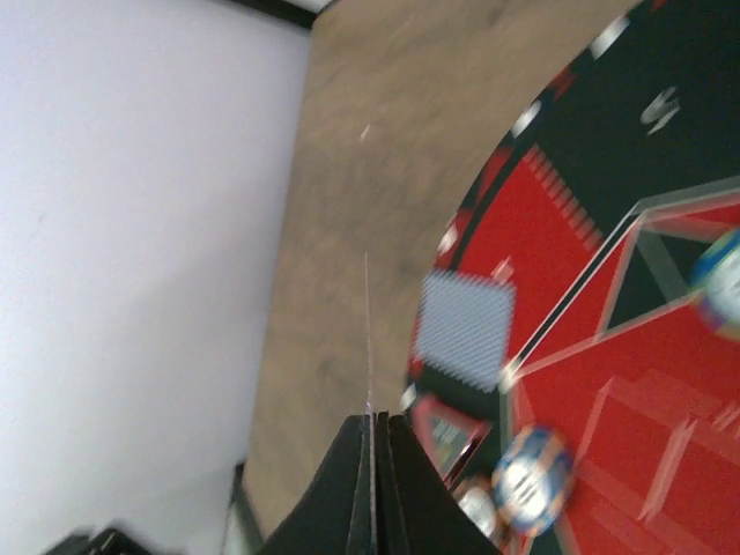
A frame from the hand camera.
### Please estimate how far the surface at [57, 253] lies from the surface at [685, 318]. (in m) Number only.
0.678

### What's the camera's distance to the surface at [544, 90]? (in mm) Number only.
261

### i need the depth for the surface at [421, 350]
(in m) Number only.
0.341

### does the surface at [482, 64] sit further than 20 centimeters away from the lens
Yes.

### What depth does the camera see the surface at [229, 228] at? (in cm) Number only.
68.4

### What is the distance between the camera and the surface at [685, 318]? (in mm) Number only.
186

